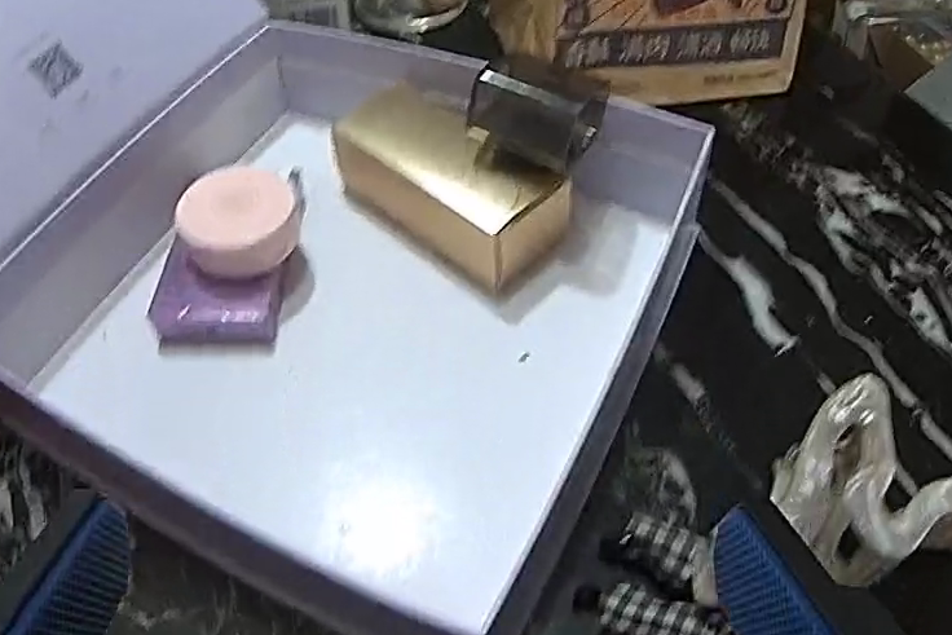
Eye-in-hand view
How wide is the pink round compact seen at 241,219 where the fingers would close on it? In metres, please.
0.051
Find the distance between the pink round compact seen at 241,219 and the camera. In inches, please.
12.1
